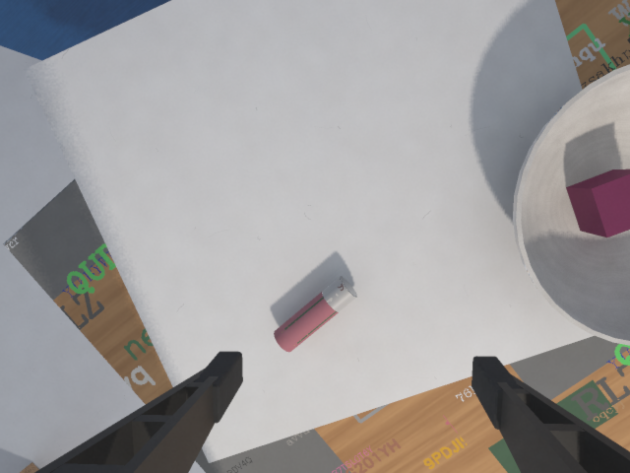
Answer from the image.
Input: camera to the cube at (x=613, y=202) distance pls
Answer in a sentence.
Output: The camera depth at the cube at (x=613, y=202) is 24.5 centimetres.
Input: camera to the battery at (x=315, y=314) distance pls
Answer in a sentence.
Output: The camera depth at the battery at (x=315, y=314) is 30.5 centimetres.
Input: camera to the point at (x=261, y=30) distance pls
Answer in a sentence.
Output: The camera depth at the point at (x=261, y=30) is 30.1 centimetres.
Input: camera to the point at (x=32, y=238) distance pls
Answer in a sentence.
Output: The camera depth at the point at (x=32, y=238) is 35.4 centimetres.
Input: camera to the point at (x=160, y=367) distance pls
Answer in a sentence.
Output: The camera depth at the point at (x=160, y=367) is 35.5 centimetres.
Input: camera to the point at (x=74, y=207) distance pls
Answer in a sentence.
Output: The camera depth at the point at (x=74, y=207) is 34.4 centimetres.
